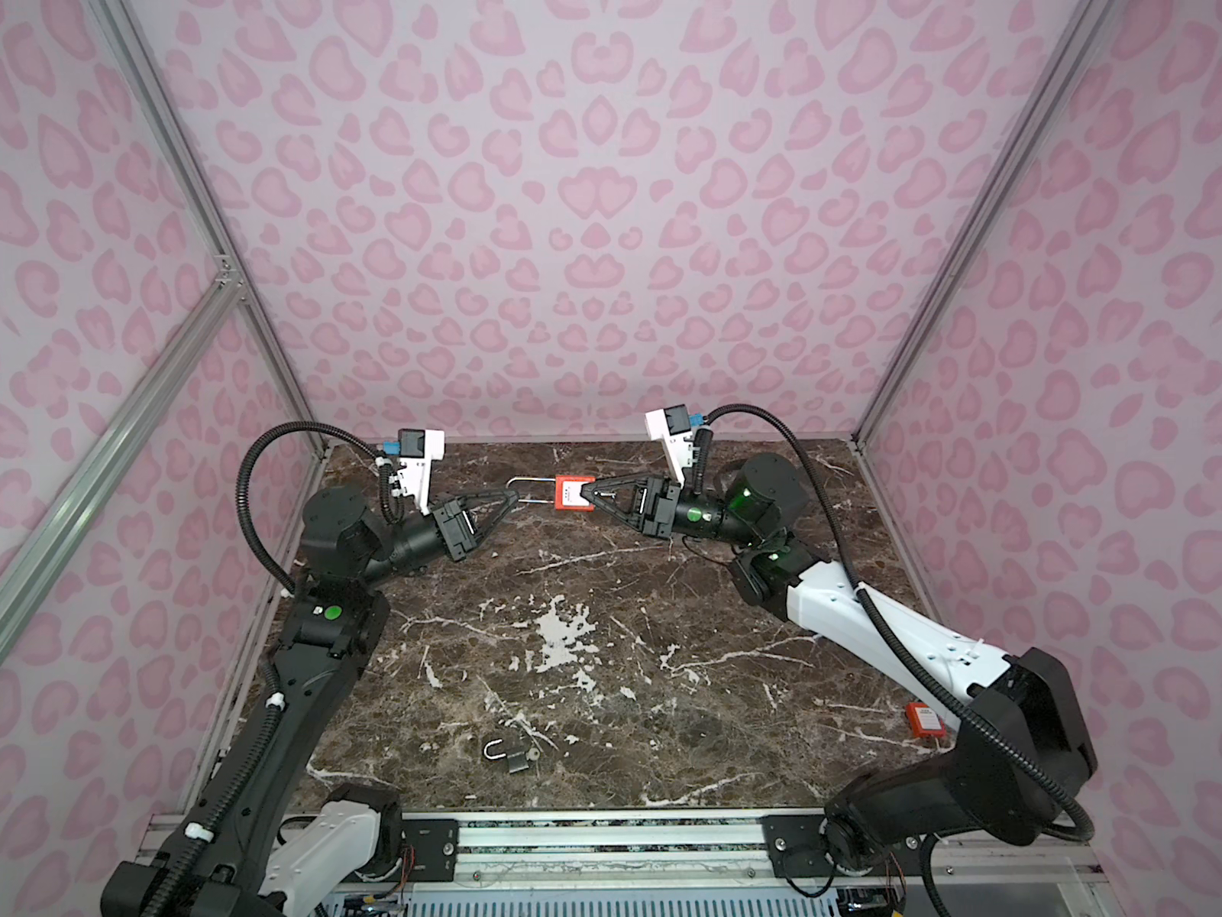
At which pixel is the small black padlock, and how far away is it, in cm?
(517, 762), 81.0 cm
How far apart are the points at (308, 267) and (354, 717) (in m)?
0.73
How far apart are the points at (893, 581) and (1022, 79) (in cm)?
75.3
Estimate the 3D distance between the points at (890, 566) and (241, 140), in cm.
124.8
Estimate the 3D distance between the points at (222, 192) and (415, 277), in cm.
30.2
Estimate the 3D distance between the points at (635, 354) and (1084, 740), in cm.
85.0
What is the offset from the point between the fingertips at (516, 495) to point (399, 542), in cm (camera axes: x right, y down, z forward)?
-11.6, 4.8, -6.4
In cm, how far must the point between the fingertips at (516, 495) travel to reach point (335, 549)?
21.7
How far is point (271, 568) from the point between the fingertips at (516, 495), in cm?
26.0
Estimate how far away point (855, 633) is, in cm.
53.0
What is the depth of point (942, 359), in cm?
103.1
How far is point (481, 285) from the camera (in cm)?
99.7
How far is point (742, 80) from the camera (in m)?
0.78
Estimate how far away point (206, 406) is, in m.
0.92
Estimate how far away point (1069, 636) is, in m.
0.78
